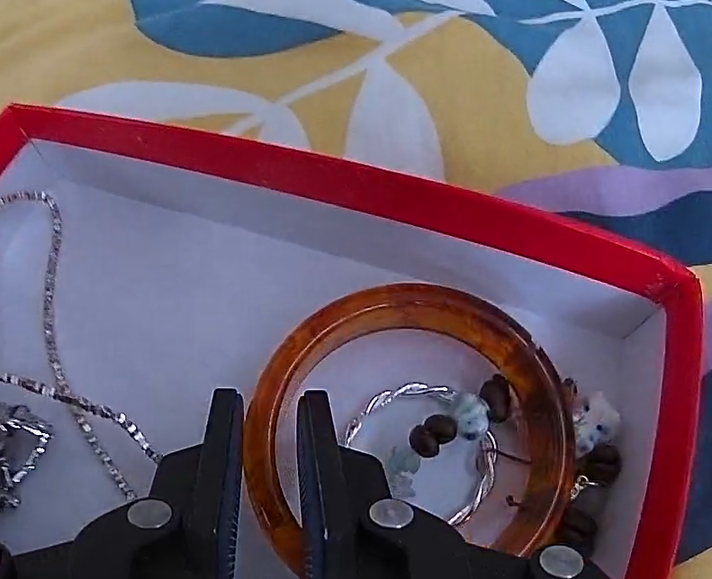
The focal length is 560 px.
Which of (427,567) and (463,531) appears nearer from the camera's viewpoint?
(427,567)

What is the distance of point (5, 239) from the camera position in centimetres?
16.0

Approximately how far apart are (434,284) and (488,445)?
42mm

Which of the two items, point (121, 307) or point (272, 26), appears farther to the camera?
point (272, 26)

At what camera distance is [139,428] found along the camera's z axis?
0.134m

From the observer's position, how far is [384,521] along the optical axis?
7.9 cm

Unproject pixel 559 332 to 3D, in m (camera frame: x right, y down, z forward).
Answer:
(0.055, 0.012, 0.142)

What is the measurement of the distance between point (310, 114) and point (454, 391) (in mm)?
104

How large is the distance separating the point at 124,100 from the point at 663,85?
0.695 ft

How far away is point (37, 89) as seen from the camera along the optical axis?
195 mm

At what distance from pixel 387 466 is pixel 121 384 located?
0.243 feet

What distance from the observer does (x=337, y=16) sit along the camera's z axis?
197mm

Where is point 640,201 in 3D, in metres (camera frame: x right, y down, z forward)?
(0.091, -0.026, 0.158)

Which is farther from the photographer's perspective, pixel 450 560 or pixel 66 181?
pixel 66 181

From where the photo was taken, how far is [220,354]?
14.4 cm

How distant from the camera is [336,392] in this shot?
0.457ft

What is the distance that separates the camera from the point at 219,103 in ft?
0.606
